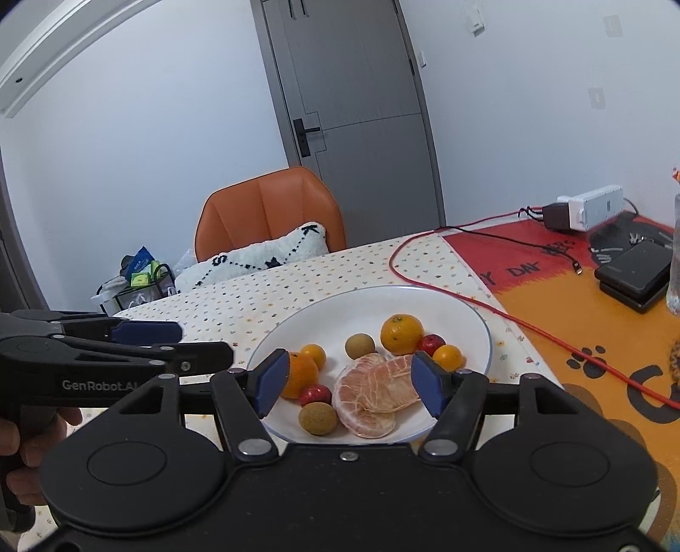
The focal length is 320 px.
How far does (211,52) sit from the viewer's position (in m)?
1.44

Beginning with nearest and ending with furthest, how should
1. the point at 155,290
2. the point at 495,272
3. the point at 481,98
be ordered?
the point at 495,272
the point at 481,98
the point at 155,290

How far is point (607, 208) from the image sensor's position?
411 mm

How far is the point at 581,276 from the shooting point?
1.093 feet

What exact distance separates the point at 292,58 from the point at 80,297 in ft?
8.17

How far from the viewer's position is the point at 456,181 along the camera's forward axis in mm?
1617

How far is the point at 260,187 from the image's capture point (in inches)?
39.57

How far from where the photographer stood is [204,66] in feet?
4.84

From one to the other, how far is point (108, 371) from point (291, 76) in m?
1.93

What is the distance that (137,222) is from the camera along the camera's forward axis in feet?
5.98

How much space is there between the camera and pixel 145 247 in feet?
6.24

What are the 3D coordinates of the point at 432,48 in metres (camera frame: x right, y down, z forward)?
(0.432, -1.207, 1.285)

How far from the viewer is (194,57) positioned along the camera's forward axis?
4.710ft

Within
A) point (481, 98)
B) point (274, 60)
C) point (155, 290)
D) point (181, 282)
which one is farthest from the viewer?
point (155, 290)

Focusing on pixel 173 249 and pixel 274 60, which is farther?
pixel 173 249

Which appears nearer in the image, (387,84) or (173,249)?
(387,84)

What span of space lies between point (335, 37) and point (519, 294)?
1874mm

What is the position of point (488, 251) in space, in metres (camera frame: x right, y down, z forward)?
(0.215, -0.044, 0.456)

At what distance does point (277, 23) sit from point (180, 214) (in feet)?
4.51

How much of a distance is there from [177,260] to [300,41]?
1.63m

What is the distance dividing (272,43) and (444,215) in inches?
61.37

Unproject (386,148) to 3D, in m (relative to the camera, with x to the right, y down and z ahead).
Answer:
(0.221, -0.792, 1.789)

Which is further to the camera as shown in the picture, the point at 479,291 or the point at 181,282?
the point at 181,282
